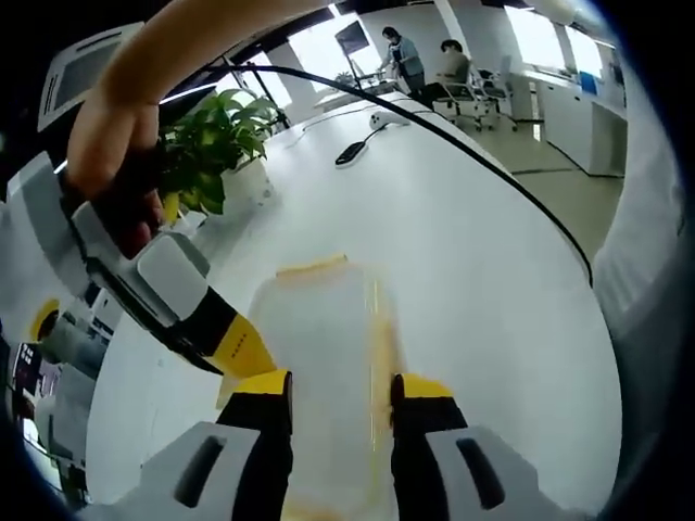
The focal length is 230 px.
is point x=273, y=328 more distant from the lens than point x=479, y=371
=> Yes
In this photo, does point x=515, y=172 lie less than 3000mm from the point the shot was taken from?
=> Yes
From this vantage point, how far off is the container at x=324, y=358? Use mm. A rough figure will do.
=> Approx. 204mm
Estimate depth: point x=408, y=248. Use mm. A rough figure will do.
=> Approx. 255mm
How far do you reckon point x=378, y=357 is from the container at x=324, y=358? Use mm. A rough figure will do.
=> Approx. 51mm
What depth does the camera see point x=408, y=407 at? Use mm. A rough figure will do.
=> Approx. 76mm
